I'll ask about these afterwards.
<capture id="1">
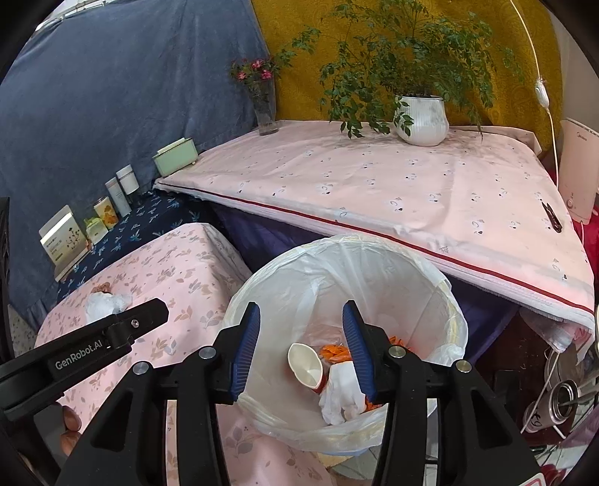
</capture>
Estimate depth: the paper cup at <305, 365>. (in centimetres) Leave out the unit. 33.6
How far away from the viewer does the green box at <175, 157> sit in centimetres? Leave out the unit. 81.0
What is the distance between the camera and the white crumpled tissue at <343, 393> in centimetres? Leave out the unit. 28.8
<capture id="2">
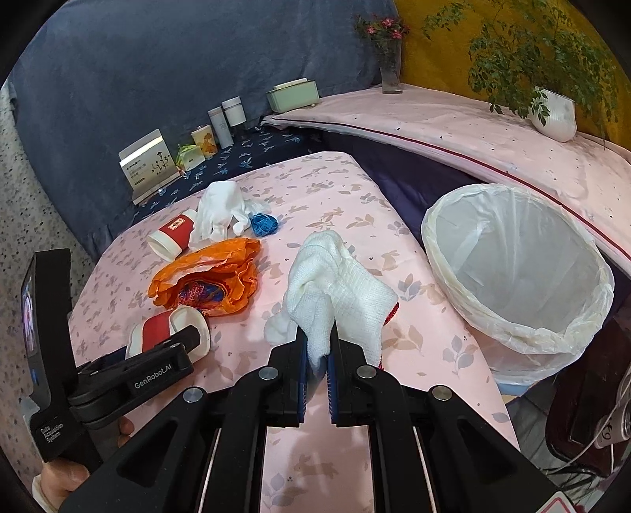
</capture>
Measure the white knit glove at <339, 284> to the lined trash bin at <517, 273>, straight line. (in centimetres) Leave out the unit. 36.5
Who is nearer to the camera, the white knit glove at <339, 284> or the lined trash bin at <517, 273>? white knit glove
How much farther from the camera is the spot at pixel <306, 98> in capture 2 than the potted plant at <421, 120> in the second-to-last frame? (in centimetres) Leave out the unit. 35.6
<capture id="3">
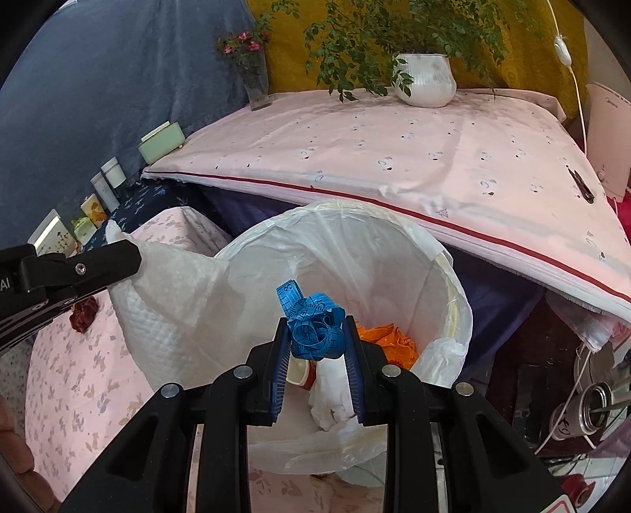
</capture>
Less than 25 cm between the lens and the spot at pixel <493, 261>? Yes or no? yes
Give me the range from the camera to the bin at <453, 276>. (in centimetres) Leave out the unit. 16.5
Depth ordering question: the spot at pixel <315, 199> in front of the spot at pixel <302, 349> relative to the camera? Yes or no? no
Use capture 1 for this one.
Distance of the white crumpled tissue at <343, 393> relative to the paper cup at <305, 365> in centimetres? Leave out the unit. 7.7
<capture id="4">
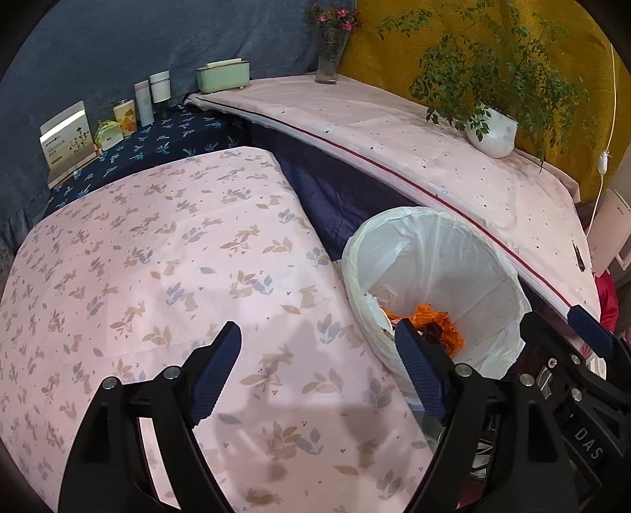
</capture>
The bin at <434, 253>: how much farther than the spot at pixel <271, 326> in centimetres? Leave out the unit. 15.1
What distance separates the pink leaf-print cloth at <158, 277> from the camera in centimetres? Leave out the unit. 23.5
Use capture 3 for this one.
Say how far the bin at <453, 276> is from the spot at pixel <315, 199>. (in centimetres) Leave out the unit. 18.5
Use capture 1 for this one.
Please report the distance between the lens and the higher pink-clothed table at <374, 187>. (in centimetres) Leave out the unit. 37.1
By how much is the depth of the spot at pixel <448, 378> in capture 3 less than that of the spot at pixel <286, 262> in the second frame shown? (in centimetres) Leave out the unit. 15.4
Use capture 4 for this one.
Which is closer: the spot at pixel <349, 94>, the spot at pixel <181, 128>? spot at pixel <181, 128>
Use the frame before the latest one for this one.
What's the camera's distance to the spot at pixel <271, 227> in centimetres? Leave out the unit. 27.6
